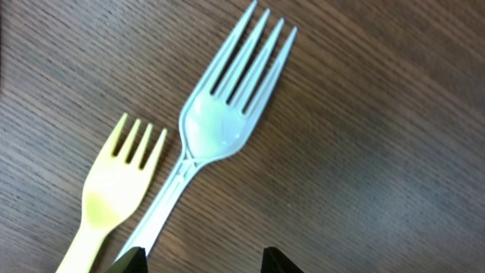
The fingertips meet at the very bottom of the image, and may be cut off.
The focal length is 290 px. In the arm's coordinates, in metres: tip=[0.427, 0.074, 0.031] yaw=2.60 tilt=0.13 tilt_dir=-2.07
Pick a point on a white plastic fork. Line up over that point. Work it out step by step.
White plastic fork: pixel (219, 117)
Spot straight below the gripper: (206, 202)
Offset right in the picture ~ 0.005 m
Offset up in the picture ~ 0.040 m
Picture right, in the arm's axes = (cos(yaw), sin(yaw)) = (cos(2.60), sin(2.60)) = (-0.857, 0.516)
Picture up, in the arm's axes = (-sin(yaw), cos(yaw)) = (-0.516, -0.857)
Move = offset right * picture right + offset up * picture up = 0.005 * (-0.857, 0.516) + 0.040 * (-0.516, -0.857) = (-0.025, -0.032) m
New position = tip + move = (0.427, 0.074) + (-0.025, -0.032) = (0.402, 0.042) m
Length of the move = sqrt((-0.025)**2 + (-0.032)**2) = 0.041 m
Lined up before the move (within 0.02 m)? 0.041 >= 0.02, so no
